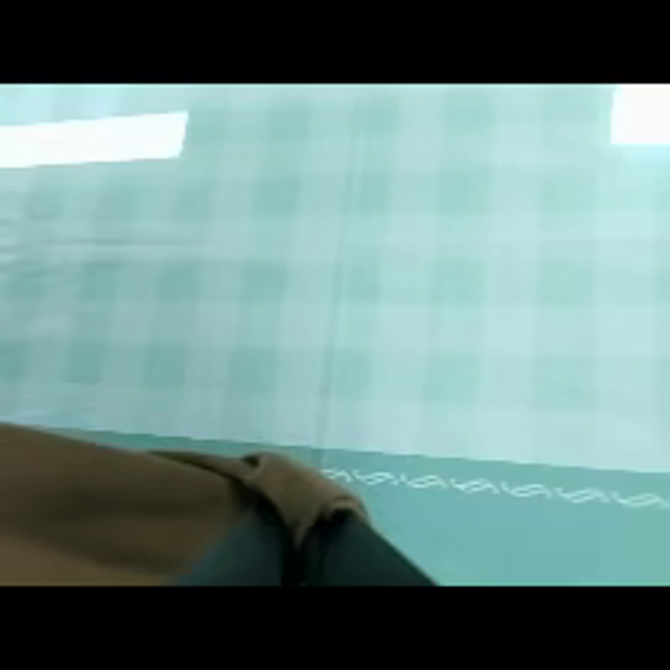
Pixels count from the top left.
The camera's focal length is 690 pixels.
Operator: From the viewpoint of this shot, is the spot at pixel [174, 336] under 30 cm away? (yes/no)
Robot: No
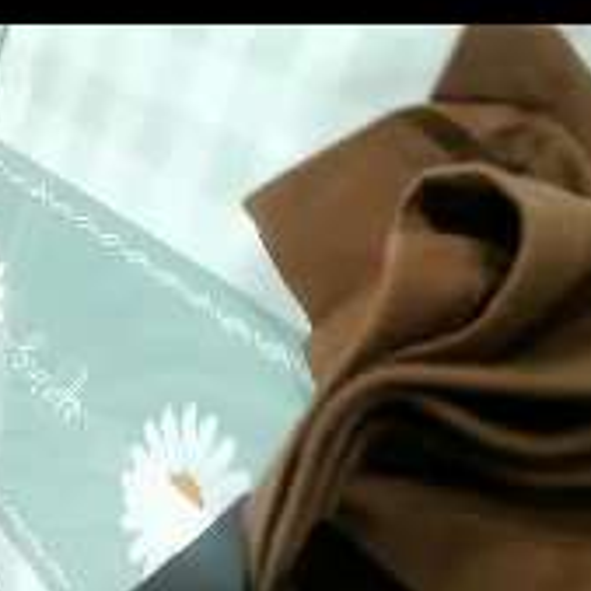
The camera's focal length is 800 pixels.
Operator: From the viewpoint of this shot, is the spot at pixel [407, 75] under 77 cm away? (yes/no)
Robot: Yes
